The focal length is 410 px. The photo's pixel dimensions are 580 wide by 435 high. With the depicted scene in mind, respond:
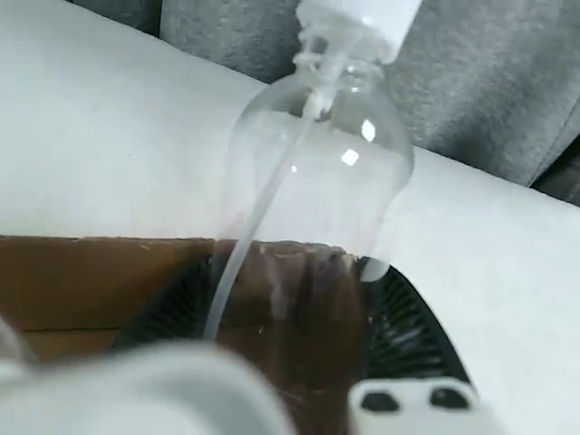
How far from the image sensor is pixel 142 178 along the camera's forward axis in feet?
0.710

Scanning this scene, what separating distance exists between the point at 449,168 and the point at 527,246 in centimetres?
7.2

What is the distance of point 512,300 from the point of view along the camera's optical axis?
0.220 meters

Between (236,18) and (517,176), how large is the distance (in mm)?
209

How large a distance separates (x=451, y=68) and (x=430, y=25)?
0.097 ft

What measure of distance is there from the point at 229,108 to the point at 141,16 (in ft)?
0.329

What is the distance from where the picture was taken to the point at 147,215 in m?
0.201

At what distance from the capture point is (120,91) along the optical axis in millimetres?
260

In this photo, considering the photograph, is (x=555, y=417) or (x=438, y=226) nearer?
(x=555, y=417)

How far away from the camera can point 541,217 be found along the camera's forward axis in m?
0.273

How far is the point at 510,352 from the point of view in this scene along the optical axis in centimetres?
19.7

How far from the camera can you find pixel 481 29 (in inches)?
8.27

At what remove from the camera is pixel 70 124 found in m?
0.229

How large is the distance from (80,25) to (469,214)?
30.5cm

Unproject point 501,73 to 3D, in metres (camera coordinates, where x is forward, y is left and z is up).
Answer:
(0.226, -0.113, 0.079)

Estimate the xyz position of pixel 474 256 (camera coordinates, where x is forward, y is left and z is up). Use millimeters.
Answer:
(237, -102, -22)

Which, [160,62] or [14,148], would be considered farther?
[160,62]

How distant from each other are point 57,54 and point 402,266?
25.8cm

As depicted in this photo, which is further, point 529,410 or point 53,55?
point 53,55

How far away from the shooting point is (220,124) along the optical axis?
0.261m

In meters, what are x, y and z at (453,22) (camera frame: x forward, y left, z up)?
(0.210, -0.080, 0.100)
